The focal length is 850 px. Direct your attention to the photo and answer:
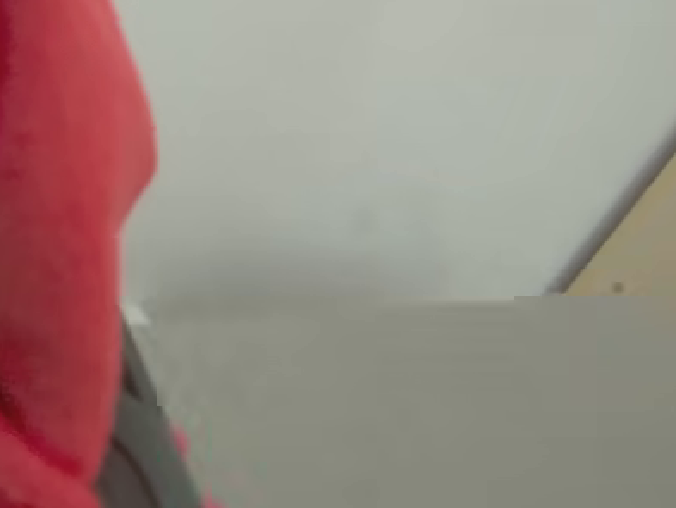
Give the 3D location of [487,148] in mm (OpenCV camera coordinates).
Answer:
(130, -99, 864)

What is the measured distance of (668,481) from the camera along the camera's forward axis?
0.481 meters

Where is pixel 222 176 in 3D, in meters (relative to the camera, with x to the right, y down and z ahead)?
(-0.089, -0.062, 0.679)

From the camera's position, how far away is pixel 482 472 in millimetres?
421

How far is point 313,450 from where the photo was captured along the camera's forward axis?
384mm

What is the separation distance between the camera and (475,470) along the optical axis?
16.58 inches

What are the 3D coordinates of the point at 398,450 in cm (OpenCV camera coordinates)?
(2.4, 8.7, 41.0)

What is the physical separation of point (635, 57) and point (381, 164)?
27.9cm

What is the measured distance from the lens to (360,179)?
2.577 feet

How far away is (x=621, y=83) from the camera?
923 mm

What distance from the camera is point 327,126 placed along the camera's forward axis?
2.345 feet

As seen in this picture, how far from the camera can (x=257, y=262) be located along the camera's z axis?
77.6 cm

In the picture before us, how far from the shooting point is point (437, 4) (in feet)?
2.294
